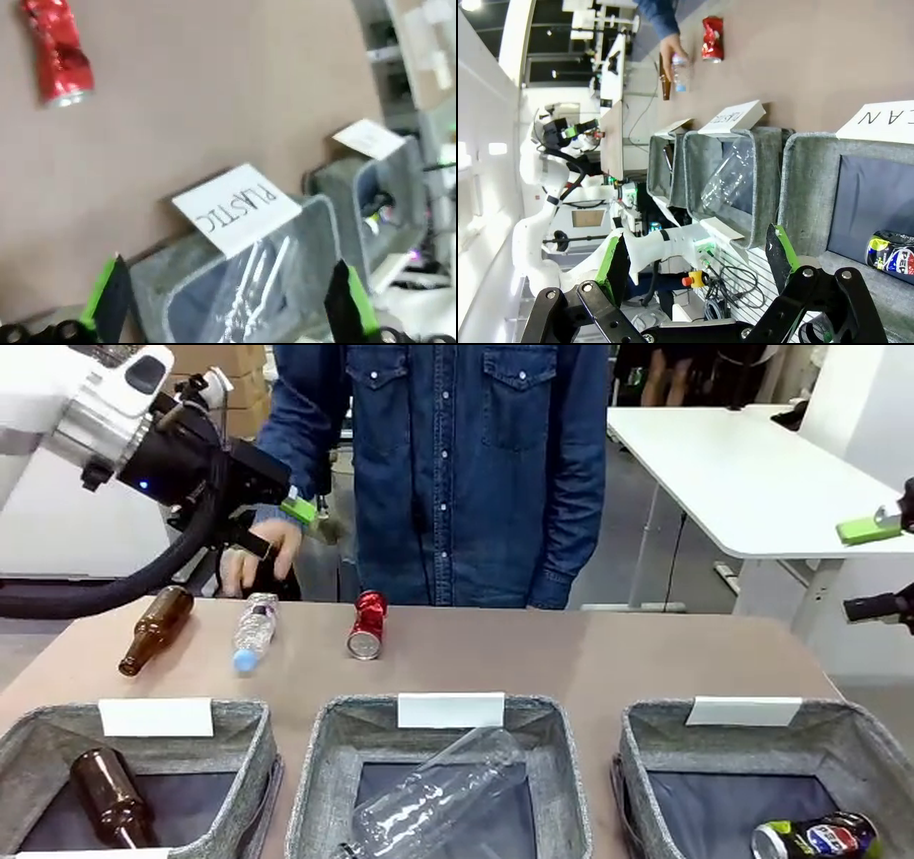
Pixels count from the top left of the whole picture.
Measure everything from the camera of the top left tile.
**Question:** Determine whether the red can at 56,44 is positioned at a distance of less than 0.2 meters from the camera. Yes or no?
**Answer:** No.

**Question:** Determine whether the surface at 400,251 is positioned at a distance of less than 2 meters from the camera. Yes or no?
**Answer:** Yes.

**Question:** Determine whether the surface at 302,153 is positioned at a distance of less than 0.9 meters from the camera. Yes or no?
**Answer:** Yes.

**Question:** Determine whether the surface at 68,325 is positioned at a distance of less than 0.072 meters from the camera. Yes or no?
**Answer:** No.

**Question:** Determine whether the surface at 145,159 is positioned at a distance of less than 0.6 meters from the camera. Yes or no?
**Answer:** Yes.

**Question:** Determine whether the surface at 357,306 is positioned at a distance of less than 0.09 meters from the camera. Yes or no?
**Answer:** No.

